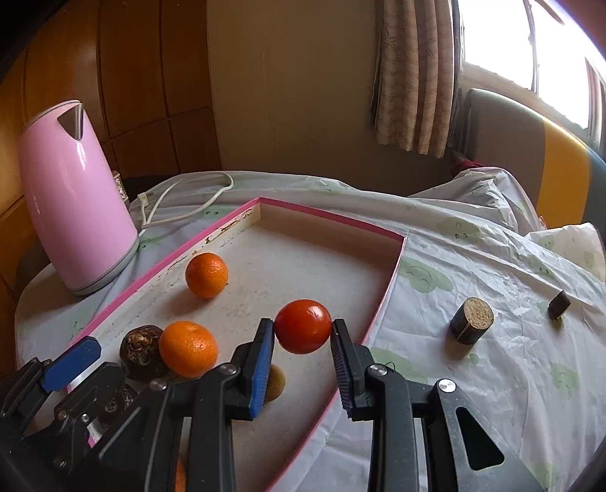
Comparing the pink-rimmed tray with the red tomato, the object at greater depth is the pink-rimmed tray.
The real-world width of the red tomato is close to 3.0 centimeters.
